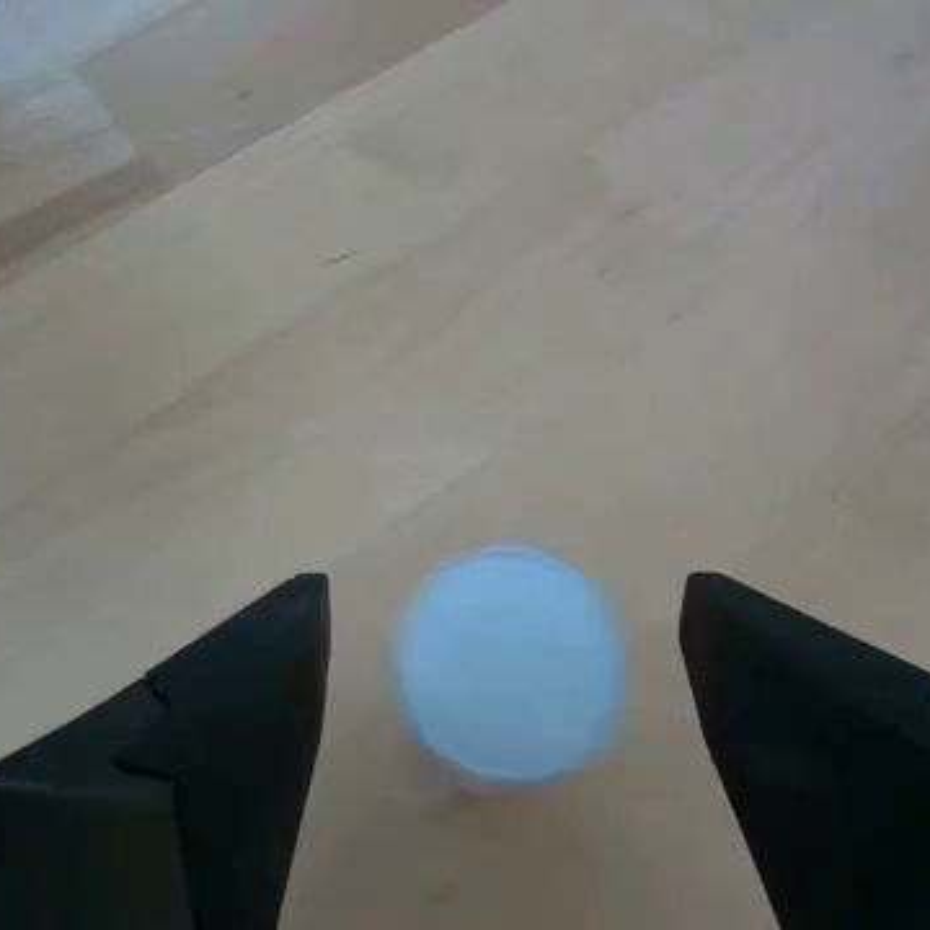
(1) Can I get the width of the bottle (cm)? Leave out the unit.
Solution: 2.7
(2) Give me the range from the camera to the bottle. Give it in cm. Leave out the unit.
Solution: 9.5
